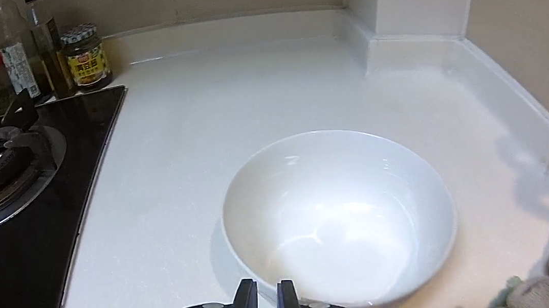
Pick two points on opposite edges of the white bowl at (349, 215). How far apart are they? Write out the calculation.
True span ≈ 15.5 cm
Opposite edges: (223, 205), (455, 230)
Apparent span = √((455 − 223)² + (230 − 205)²) = 233 px
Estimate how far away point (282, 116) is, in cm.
43.2
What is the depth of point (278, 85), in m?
0.483
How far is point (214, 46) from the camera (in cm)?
57.6
